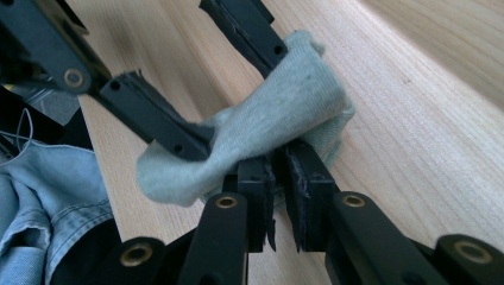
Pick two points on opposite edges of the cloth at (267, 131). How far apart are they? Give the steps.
Real span ≈ 6.6 cm
Edge pixels: (176, 203), (335, 79)
Apparent span = √((335 − 176)² + (203 − 79)²) = 202 px
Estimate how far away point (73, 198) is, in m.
0.23
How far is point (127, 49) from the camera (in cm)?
17.7
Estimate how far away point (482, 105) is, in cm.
10.4
